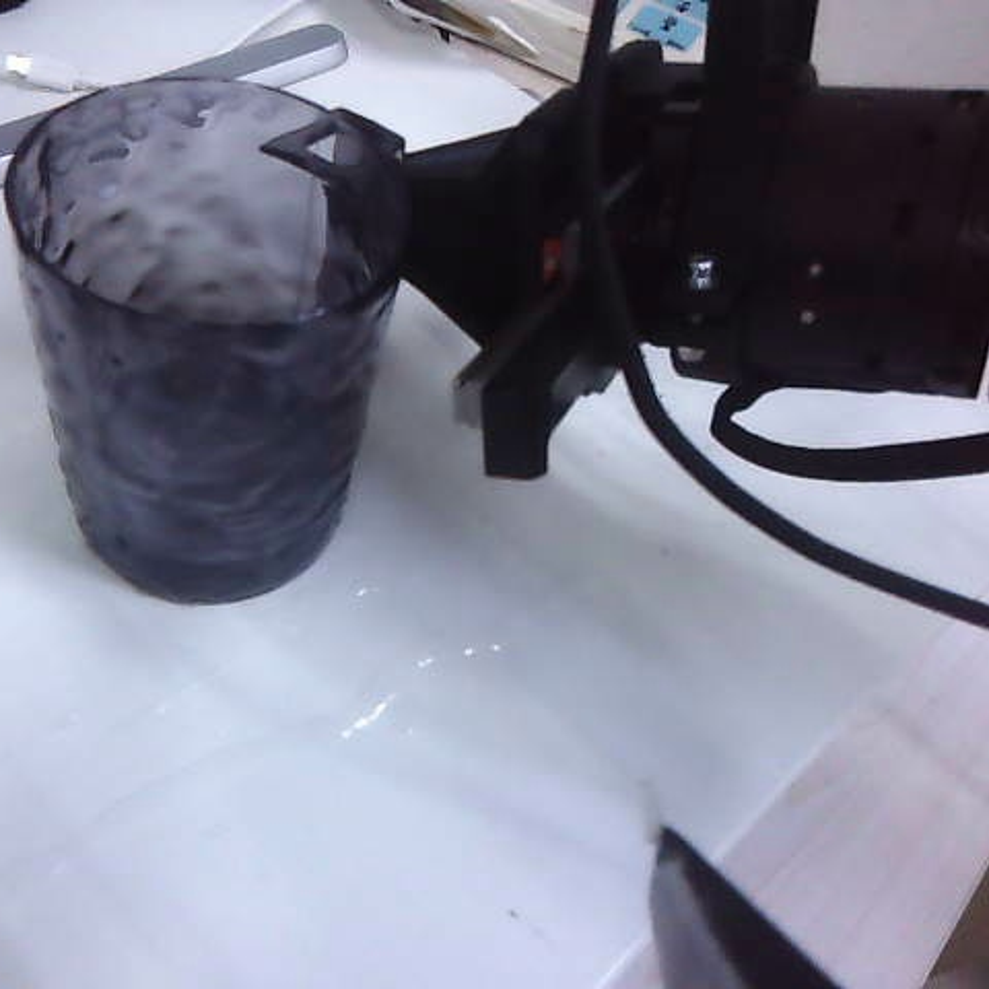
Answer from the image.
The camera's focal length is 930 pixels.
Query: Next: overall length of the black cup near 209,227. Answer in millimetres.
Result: 119 millimetres
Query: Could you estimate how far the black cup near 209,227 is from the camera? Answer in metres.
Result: 0.22 metres
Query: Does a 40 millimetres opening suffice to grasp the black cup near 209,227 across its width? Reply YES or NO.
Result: NO
